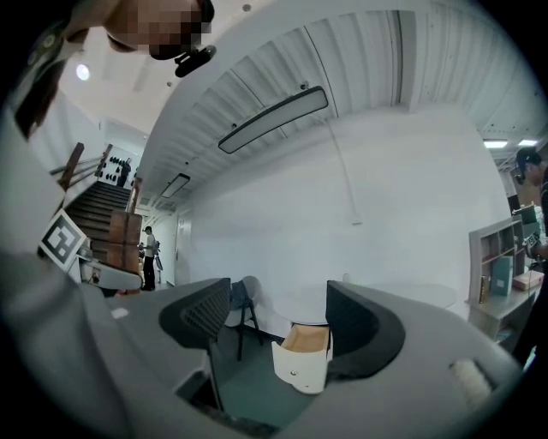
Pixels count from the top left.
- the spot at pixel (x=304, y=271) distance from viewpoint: 46 inches
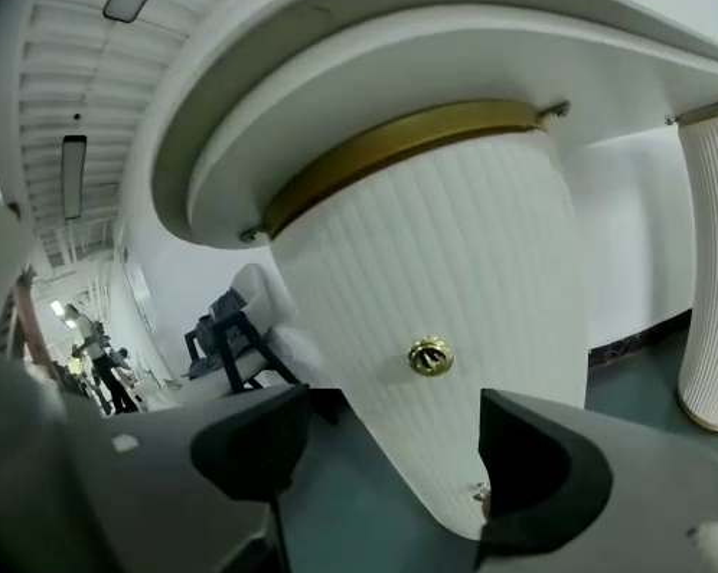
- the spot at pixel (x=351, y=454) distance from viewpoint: 27 inches
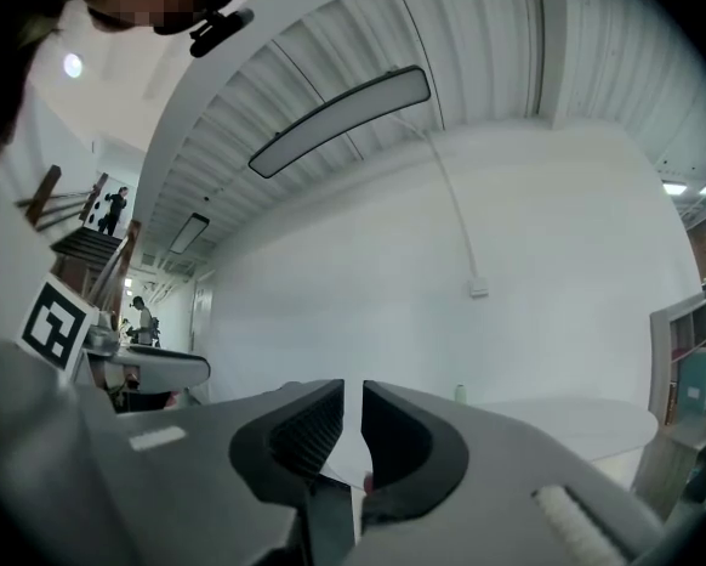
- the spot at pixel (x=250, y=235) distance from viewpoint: 79 inches
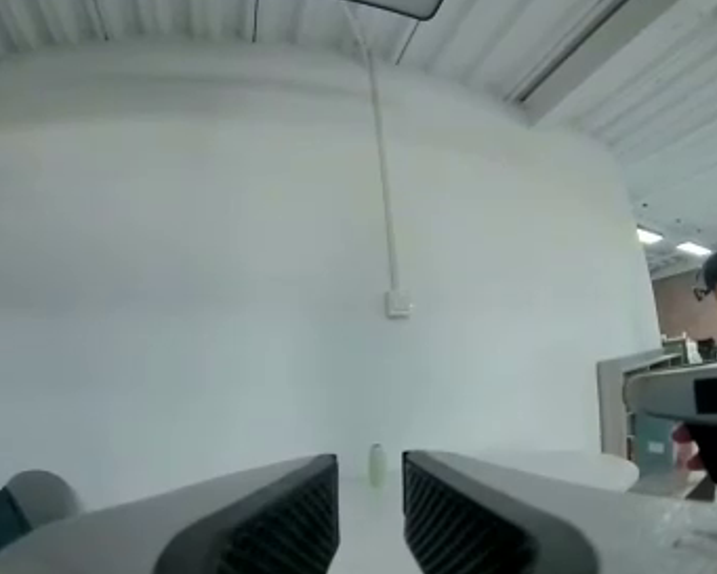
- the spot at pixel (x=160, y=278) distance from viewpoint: 35 inches
